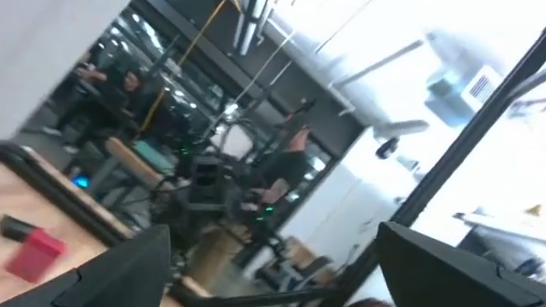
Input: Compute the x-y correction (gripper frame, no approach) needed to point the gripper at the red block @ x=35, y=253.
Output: left by 28.0 cm, then down by 18.6 cm
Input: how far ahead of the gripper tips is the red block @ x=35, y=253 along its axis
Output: 28.5 cm
